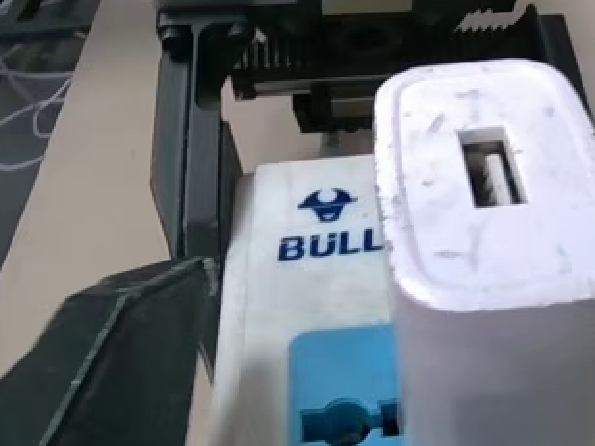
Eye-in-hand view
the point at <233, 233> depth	15 cm
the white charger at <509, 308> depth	8 cm
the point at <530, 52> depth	17 cm
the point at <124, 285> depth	8 cm
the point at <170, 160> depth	15 cm
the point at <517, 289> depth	8 cm
